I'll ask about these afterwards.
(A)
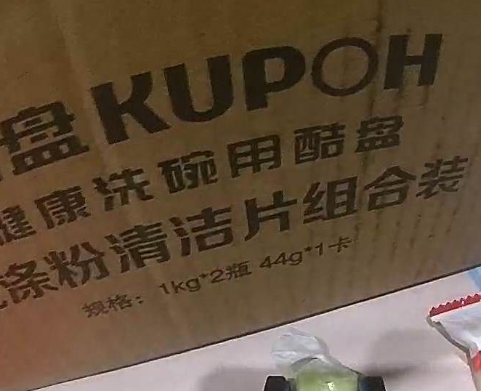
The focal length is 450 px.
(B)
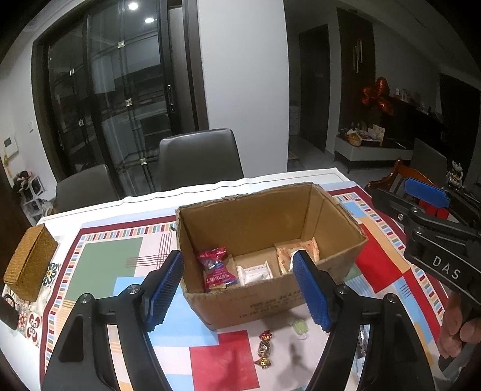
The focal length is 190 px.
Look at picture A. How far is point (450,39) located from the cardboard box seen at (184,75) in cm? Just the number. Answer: 5.0
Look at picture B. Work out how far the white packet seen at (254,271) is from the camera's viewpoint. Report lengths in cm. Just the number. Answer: 30.3
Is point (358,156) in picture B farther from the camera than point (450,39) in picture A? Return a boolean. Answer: True
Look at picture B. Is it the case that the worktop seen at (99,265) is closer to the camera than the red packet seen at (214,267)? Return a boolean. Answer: False
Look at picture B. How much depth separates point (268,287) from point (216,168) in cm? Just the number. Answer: 65.5
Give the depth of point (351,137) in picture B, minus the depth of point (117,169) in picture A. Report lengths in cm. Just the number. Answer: 173.3
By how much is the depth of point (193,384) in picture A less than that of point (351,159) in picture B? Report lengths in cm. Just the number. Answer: 179.0
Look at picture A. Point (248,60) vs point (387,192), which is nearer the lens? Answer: point (248,60)
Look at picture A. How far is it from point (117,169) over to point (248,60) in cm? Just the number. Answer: 3.1
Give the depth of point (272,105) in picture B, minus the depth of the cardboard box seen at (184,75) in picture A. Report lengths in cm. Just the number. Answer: 107.7
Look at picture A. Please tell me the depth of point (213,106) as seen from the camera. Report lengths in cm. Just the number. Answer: 7.8
